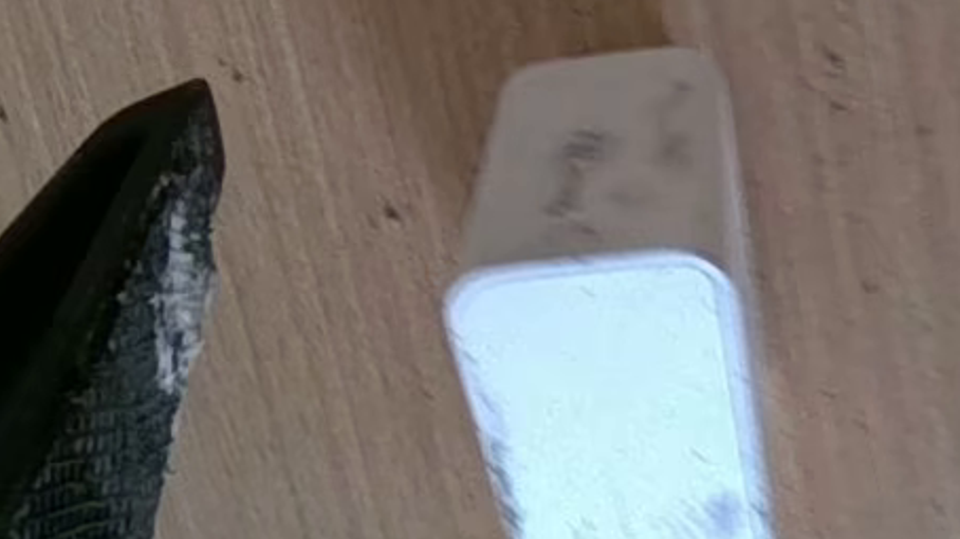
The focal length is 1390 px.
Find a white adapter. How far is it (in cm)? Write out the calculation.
Pixel: (599, 305)
Endpoints: (460, 370), (750, 341)
Apparent size = √((750 − 460)² + (370 − 341)²) = 291 px
Actual size ≈ 2.8 cm
Depth = focal length × actual size ÷ apparent size = 1390 × 2.8 ÷ 291 = 13.4 cm
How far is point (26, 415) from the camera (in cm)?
8.0
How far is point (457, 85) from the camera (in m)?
0.184
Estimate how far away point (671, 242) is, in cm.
12.9
